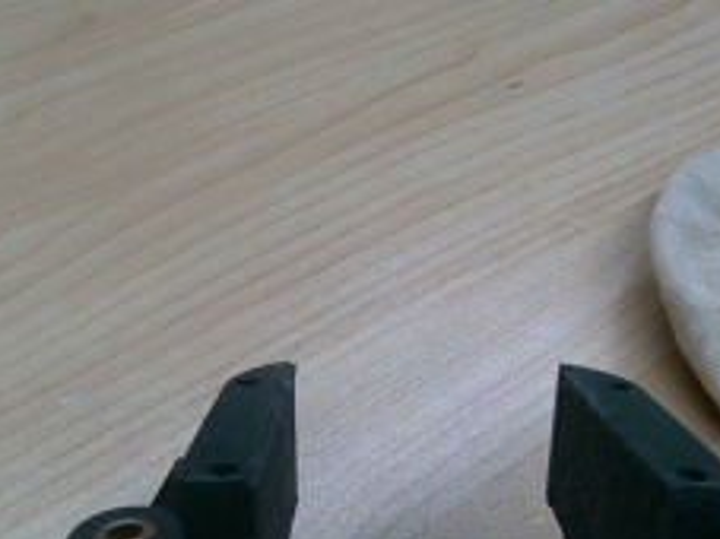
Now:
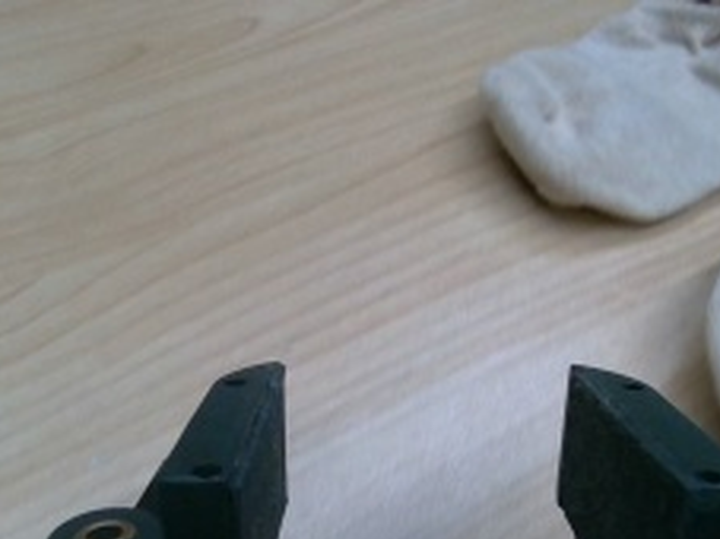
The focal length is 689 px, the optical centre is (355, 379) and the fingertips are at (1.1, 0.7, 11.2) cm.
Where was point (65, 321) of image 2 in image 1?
[28, 275]
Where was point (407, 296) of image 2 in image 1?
[363, 234]
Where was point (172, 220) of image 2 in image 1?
[130, 176]
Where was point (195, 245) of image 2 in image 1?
[153, 198]
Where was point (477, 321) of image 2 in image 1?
[433, 253]
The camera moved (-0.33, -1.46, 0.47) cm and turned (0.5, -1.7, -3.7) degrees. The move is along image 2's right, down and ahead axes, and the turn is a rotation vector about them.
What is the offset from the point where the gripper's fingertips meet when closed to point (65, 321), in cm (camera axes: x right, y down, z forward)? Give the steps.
In image 1: (28, 275)
Lens distortion: small
Without the rotation = (28, 275) rotated by (-0.5, 1.7, 3.7) degrees = (60, 263)
Disparity in y = 263 - 321 = -58 px
Pixels from centre = 263 - 379 = -116 px
Depth = (focal length * move down - pixels from centre * move ahead) / disparity = (689 * (-1.46) - (-116) * 0.47) / (-58) = (-1005.94 - (-54.52)) / (-58) = -951.42 / (-58) = 16.4 cm
Right of the camera = (x - centre x) * depth / focal length = (65 - 355) * 16.4 / 689 = -6.9 cm
Down from the camera = (y - centre y) * depth / focal length = (321 - 379) * 16.4 / 689 = -1.4 cm
From the fingertips = (right, down, depth) - fingertips = (-6.9, -1.4, 16.4) - (1.1, 0.7, 11.2) = (-8.0, -2.1, 5.2) cm
Would the fingertips close on that exact spot? no
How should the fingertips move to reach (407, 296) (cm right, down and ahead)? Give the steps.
In image 1: (363, 234)
Lens distortion: small
Without the rotation = (363, 234) rotated by (-0.5, 1.7, 3.7) degrees = (393, 242)
Disparity in y = 242 - 296 = -54 px
Pixels from centre = 242 - 379 = -137 px
Depth = (focal length * move down - pixels from centre * move ahead) / disparity = (689 * (-1.46) - (-137) * 0.47) / (-54) = (-1005.94 - (-64.39)) / (-54) = -941.55 / (-54) = 17.4 cm
Right of the camera = (x - centre x) * depth / focal length = (407 - 355) * 17.4 / 689 = 1.3 cm
Down from the camera = (y - centre y) * depth / focal length = (296 - 379) * 17.4 / 689 = -2.1 cm
From the fingertips = (right, down, depth) - fingertips = (1.3, -2.1, 17.4) - (1.1, 0.7, 11.2) = (0.2, -2.8, 6.2) cm
Would the fingertips close on that exact spot? no
